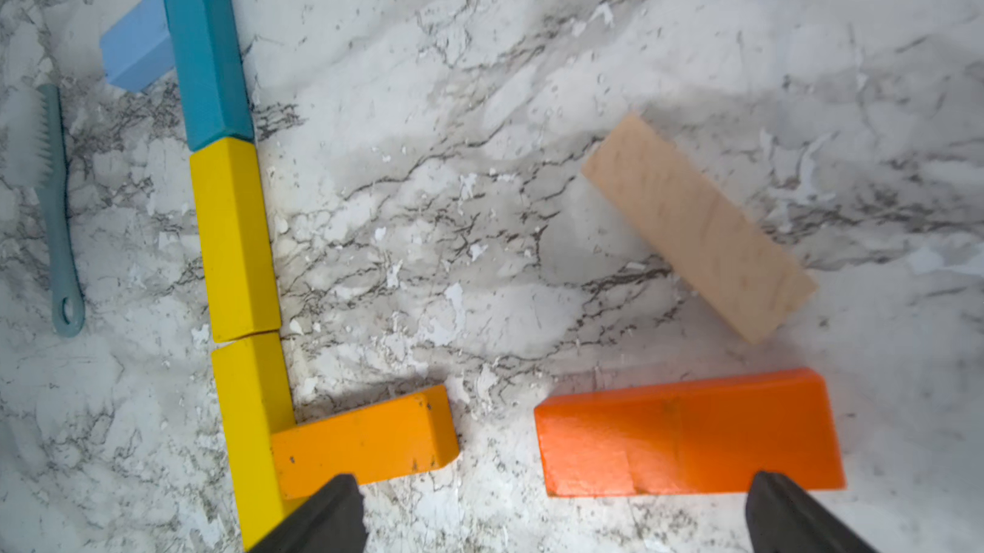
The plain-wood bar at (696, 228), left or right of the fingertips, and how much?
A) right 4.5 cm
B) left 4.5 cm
A)
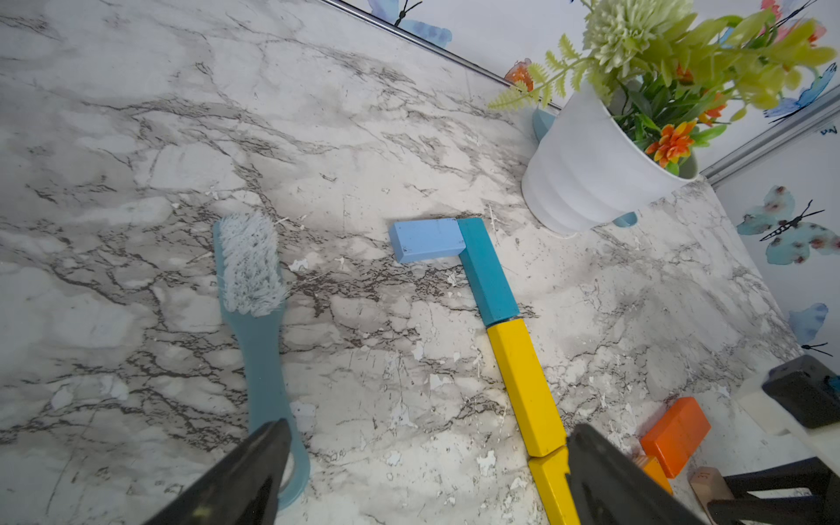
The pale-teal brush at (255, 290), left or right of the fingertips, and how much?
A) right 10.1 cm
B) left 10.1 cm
B)
